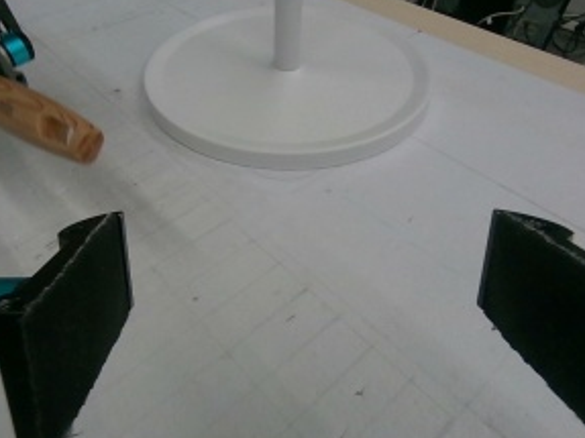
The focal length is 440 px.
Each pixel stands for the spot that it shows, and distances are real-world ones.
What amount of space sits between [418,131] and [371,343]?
157 millimetres

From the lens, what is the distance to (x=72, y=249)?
0.078m

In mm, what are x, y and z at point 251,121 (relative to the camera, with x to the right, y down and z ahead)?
(-26, -61, 276)

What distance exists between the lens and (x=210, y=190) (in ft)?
0.813

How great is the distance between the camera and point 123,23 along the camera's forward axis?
39.7 cm

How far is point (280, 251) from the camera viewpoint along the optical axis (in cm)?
21.9

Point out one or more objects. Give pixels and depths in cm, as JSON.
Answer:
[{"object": "handle", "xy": [31, 115], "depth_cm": 18.6}]

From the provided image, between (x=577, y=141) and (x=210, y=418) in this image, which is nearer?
(x=210, y=418)

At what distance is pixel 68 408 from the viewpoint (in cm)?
7.1

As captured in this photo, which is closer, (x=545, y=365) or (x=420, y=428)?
(x=545, y=365)

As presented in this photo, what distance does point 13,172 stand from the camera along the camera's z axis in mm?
254

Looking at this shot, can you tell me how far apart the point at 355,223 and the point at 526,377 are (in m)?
0.100

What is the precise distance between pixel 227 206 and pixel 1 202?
0.423 ft

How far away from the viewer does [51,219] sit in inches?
9.03

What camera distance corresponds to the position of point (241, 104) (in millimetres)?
288

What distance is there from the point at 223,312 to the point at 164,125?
5.67 inches

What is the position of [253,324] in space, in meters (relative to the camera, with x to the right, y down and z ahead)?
(-0.017, 0.046, 0.190)
